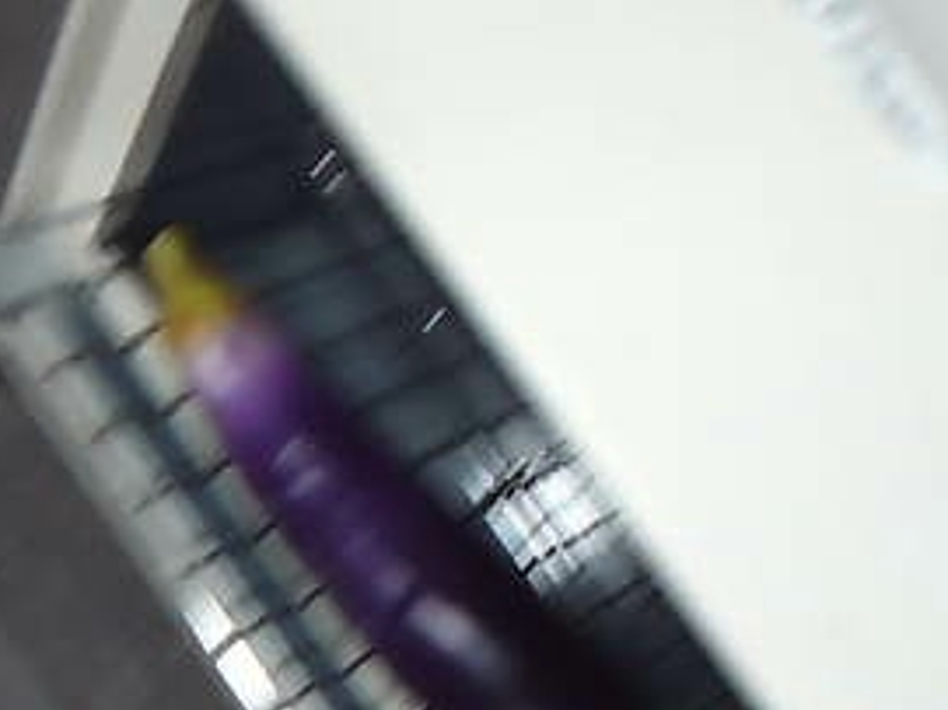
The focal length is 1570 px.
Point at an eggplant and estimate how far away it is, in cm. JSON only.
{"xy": [442, 606], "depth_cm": 42.5}
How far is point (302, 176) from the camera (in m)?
0.524
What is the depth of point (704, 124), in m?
0.435
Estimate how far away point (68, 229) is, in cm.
49.2
